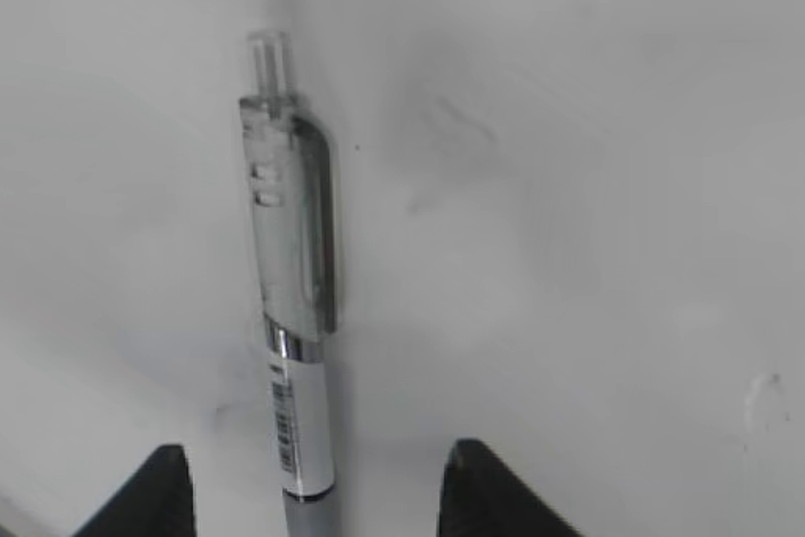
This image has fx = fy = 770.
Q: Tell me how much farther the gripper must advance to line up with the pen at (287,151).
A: Around 3.9 centimeters forward.
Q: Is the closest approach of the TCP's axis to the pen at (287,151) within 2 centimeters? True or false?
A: false
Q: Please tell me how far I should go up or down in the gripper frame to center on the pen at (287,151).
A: Go 4.1 centimeters up.
